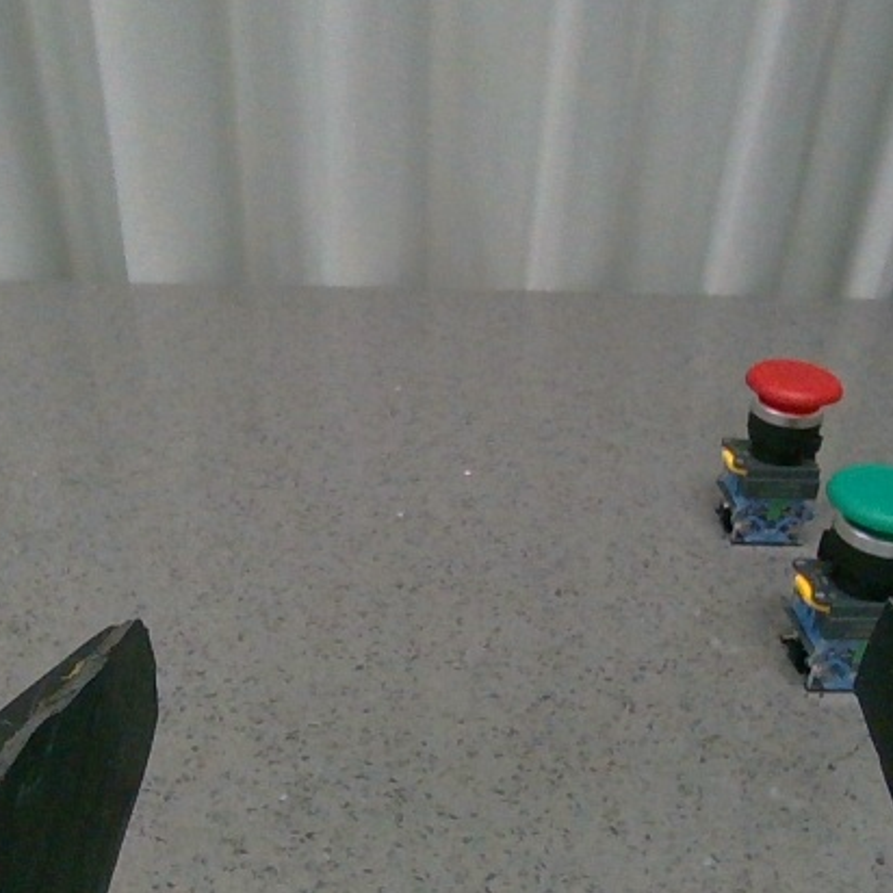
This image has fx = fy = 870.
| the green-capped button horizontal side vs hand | right |
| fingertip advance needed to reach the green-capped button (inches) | 6.0 |
